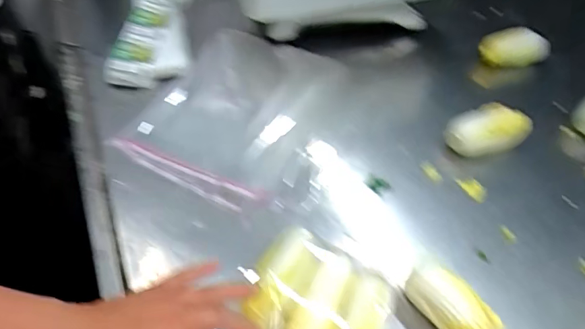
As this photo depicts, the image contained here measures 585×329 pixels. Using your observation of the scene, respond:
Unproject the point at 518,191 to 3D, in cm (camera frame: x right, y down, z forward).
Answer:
(30.3, 3.7, 58.7)

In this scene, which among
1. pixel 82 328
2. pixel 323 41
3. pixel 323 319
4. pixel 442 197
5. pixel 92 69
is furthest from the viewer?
pixel 323 41

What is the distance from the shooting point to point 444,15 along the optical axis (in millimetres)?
841

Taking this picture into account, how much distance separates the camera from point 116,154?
0.566 m

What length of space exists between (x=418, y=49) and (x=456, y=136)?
0.275 m

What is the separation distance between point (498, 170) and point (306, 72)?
1.065 feet

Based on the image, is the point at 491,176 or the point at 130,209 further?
the point at 491,176

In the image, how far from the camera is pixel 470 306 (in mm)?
420

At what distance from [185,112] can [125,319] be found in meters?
0.395

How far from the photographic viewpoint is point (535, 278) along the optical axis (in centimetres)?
52.0

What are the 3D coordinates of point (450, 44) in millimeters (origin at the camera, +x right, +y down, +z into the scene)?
(302, -229, 838)

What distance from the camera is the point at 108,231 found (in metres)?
0.503

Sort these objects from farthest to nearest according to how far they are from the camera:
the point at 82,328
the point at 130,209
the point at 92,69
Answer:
the point at 92,69
the point at 130,209
the point at 82,328

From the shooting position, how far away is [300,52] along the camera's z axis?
732mm

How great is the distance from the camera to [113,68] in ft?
2.116

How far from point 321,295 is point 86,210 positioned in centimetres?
28.0

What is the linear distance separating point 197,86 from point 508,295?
1.676ft

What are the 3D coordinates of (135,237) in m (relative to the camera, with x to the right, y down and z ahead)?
(-0.185, 0.086, 0.514)

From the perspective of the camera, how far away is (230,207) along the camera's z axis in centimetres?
54.0

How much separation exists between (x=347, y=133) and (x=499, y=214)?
261 millimetres

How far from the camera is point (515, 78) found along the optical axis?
78.5 cm

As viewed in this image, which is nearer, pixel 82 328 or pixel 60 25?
pixel 82 328
